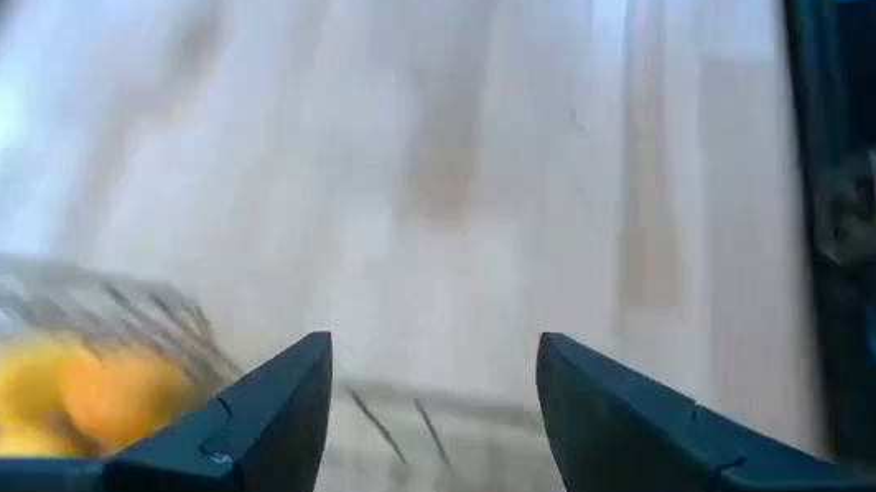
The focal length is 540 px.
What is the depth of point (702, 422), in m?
0.067
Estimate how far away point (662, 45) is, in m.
0.368
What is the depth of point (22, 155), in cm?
44.9
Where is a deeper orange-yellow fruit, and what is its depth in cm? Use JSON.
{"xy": [129, 390], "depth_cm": 29.5}
